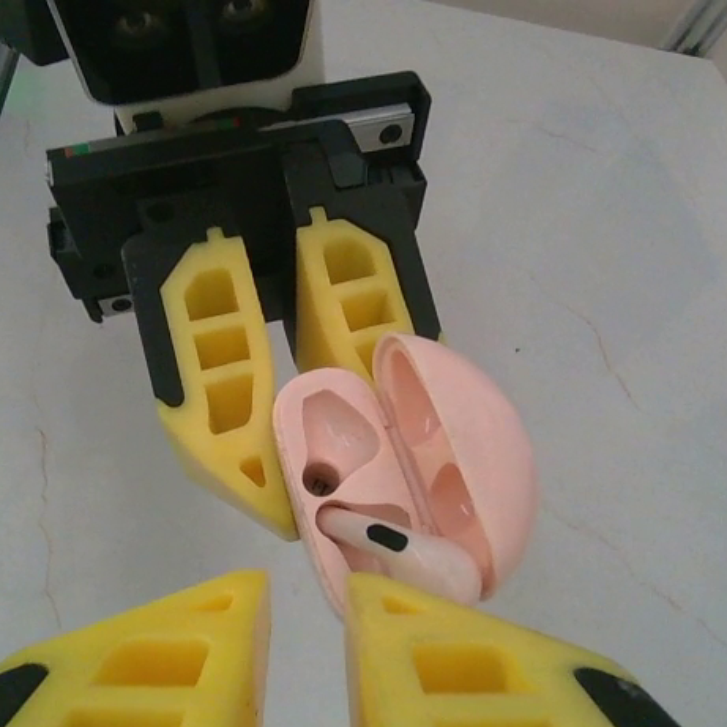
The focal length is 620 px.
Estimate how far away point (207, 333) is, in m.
0.129
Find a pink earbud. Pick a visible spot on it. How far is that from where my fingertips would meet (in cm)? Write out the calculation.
Where the fingertips would meet: at (308, 600), depth ≈ 9.4 cm
Pink earbud: at (431, 563), depth ≈ 9.2 cm
Forward = object depth − fingertip depth = 9.2 − 9.4 = -0.2 cm
Right of the fingertips ≈ 1.8 cm
Down from the fingertips ≈ -0.6 cm
Straight-line distance = √(forward² + right² + down²) = √((-0.2)² + 1.8² + (-0.6)²) = 1.9 cm
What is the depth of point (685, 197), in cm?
53.3
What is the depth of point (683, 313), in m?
0.452
